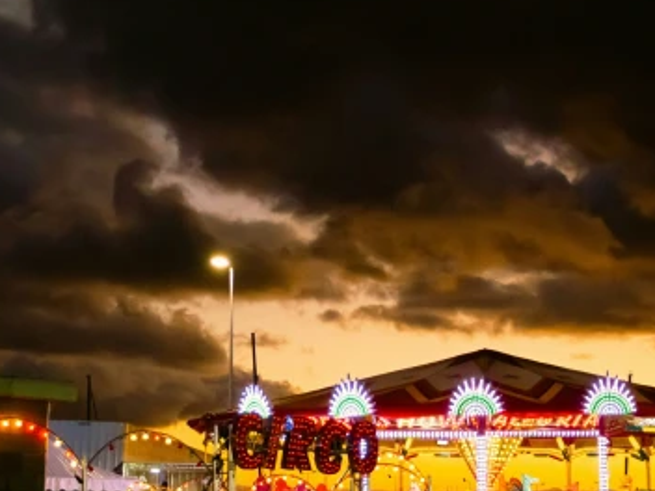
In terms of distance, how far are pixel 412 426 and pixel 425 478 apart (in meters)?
5.29

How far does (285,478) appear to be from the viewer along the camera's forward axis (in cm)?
3892

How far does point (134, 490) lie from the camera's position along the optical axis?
813 inches

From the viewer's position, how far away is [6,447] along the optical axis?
700 inches

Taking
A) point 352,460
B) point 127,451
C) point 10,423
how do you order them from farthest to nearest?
point 127,451 > point 352,460 > point 10,423

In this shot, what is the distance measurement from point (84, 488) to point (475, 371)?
1503cm

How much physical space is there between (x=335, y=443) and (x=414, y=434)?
799 cm

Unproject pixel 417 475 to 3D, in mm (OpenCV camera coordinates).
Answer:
(1476, 3803, 23761)

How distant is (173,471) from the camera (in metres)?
38.4

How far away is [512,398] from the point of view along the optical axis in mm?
28995

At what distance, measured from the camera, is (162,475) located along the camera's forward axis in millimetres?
40190

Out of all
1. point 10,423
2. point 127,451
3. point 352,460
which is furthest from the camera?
point 127,451

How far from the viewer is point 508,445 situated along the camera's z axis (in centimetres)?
3145

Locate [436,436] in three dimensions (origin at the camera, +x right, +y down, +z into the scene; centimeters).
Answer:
(226, 400, 3013)

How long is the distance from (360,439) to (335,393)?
26.4 ft

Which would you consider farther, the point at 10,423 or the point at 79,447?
the point at 79,447

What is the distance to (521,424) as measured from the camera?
96.1ft

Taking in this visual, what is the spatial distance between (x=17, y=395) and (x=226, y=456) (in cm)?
349

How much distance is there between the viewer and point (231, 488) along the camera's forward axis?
57.8ft

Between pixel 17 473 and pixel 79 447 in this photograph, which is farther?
pixel 79 447

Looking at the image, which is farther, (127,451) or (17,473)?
(127,451)

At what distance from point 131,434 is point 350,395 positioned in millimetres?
11966

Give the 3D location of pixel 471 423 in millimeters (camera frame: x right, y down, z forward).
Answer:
(2903, 3611, 29279)
